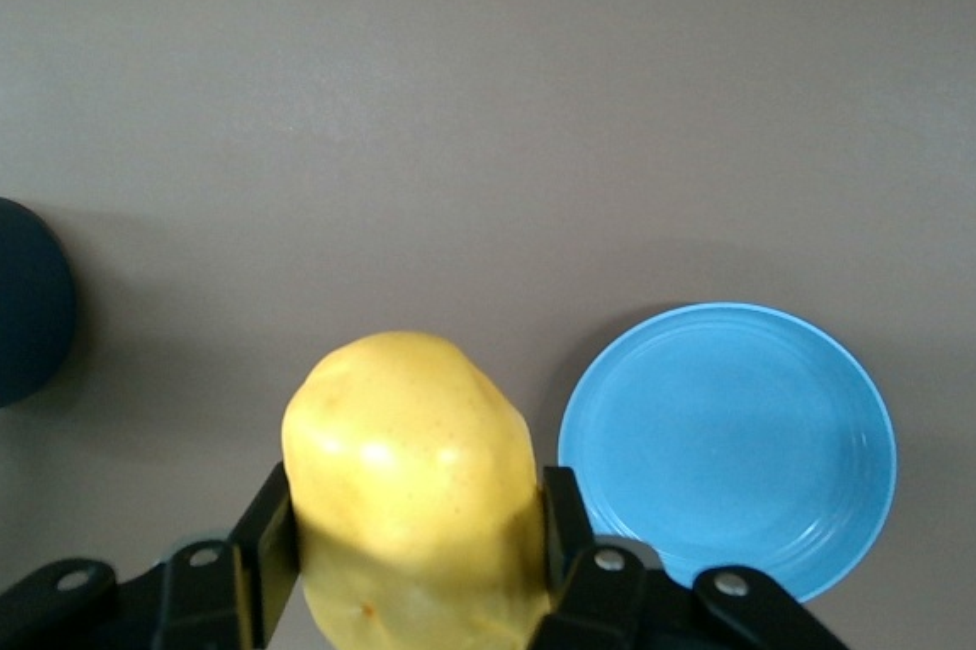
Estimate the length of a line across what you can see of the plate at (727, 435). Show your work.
True size ≈ 19.4 cm
Edge pixels: (594, 363), (878, 532)
Apparent size = √((878 - 594)² + (532 - 363)²) = 330 px
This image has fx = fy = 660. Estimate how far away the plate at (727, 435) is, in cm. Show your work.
Depth = focal length · true size / apparent size = 660 · 19.4 / 330 = 38.8 cm
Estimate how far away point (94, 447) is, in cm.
48.3
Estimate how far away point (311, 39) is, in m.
0.434
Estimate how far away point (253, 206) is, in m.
0.450
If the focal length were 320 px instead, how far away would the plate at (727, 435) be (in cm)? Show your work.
Depth = focal length · true size / apparent size = 320 · 19.4 / 330 = 18.8 cm
